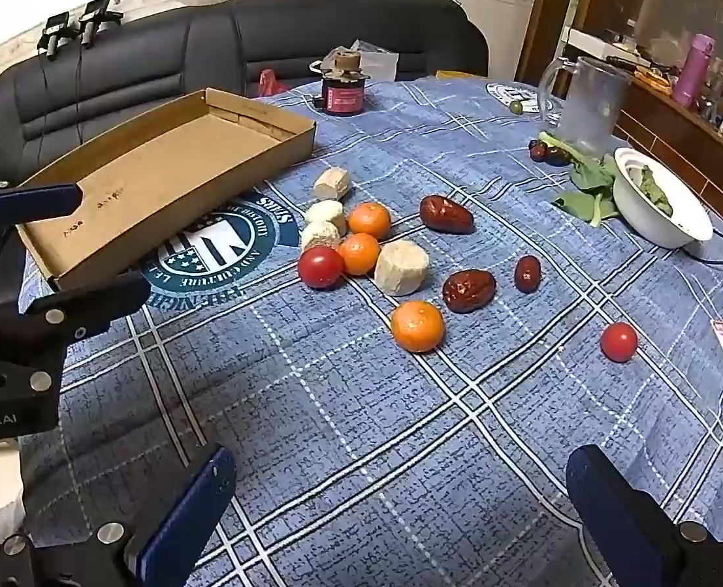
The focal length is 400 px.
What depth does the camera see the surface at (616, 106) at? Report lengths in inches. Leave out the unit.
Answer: 17.0
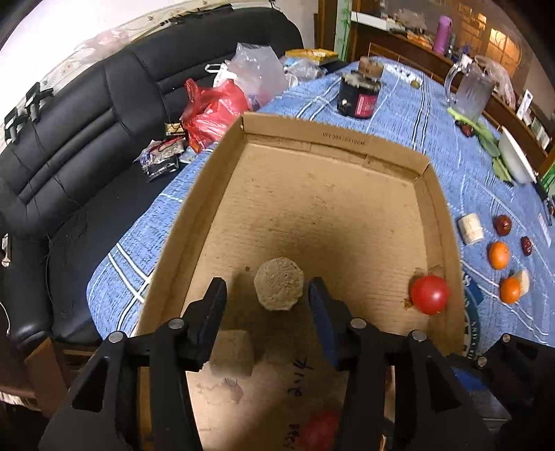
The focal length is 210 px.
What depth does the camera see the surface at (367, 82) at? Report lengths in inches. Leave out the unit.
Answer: 8.5
